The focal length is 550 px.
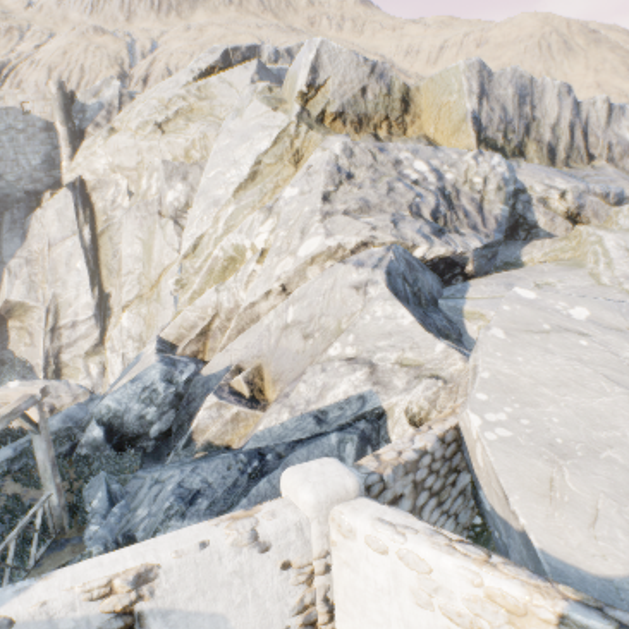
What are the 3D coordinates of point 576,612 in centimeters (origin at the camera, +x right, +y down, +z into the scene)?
(189, 217, 392)

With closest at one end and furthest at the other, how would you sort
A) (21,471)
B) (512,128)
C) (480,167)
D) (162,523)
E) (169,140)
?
1. (162,523)
2. (21,471)
3. (480,167)
4. (512,128)
5. (169,140)

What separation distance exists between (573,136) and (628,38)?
56.4m

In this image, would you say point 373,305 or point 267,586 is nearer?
point 267,586

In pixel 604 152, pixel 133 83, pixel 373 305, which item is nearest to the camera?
pixel 373 305

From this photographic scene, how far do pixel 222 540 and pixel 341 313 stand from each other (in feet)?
23.5

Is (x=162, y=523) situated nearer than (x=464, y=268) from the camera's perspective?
Yes

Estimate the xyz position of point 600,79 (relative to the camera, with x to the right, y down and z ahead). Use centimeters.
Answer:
(2920, -2370, 6223)

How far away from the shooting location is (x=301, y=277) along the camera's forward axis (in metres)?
14.2

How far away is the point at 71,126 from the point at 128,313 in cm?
1519

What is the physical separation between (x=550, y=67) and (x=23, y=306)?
60449mm

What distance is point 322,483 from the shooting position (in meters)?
5.41

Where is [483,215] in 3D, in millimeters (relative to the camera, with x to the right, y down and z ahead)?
(5280, -3009, 18322)

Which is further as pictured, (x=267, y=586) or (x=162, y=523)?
(x=162, y=523)

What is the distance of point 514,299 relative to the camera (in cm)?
875

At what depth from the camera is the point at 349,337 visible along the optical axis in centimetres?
1064

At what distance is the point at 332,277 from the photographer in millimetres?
12612

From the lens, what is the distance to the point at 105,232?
3315 centimetres

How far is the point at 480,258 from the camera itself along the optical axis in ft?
53.6

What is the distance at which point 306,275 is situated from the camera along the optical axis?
14.2 meters

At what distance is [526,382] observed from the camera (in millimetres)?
7175

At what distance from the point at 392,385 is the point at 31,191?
34410 mm

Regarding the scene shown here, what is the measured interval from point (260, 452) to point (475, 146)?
17.8 metres
